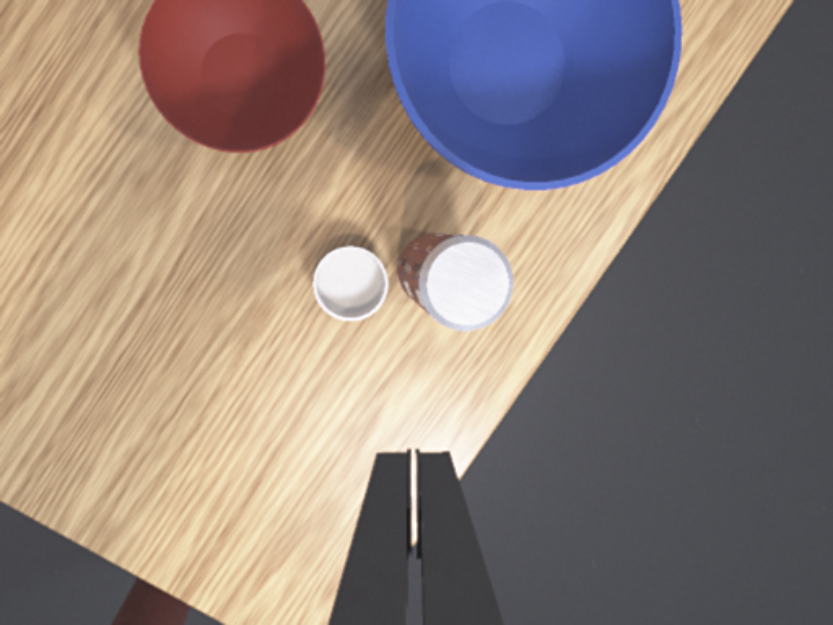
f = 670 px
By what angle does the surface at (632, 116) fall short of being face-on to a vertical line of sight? 70°
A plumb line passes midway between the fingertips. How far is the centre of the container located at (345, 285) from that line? 1.0 centimeters
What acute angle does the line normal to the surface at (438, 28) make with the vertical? 43°
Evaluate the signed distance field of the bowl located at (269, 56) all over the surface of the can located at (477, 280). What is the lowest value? 10.5 centimeters
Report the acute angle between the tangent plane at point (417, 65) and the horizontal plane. 51°
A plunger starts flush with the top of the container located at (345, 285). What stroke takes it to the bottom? 1.8 centimeters
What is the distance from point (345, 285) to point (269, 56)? 16.7 centimeters
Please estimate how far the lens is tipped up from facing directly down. 10°
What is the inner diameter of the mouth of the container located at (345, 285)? 4.8 centimeters
